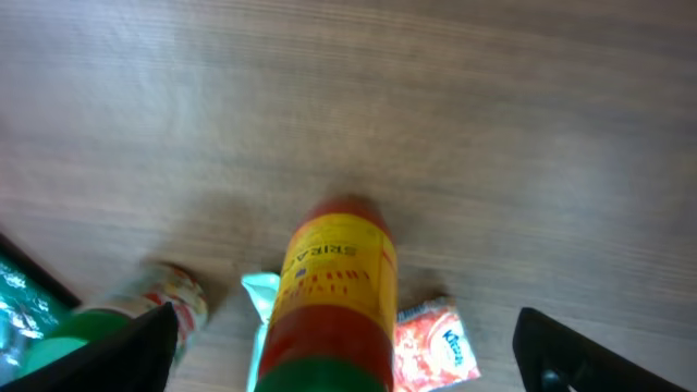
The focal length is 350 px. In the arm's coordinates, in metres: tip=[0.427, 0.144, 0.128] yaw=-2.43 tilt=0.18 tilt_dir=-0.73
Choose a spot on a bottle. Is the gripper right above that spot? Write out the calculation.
Bottle: at (331, 299)
Going straight down, the gripper lands at: (349, 232)
Error right in the image ≈ -0.006 m
Error up in the image ≈ -0.010 m
Image right, in the arm's axes = (cos(yaw), sin(yaw)) = (cos(-2.43), sin(-2.43)) = (-0.757, -0.653)
Image up, in the arm's axes = (-sin(yaw), cos(yaw)) = (0.653, -0.757)
Move = error right × image right + error up × image up = -0.006 × (-0.757, -0.653) + (-0.010) × (0.653, -0.757) = (-0.002, 0.011) m
New position = tip + move = (0.427, 0.144) + (-0.002, 0.011) = (0.425, 0.155) m
Distance to move = √((-0.002)² + 0.011²) = 0.011 m
Lined up (within 0.02 m)? 0.011 < 0.02, so yes
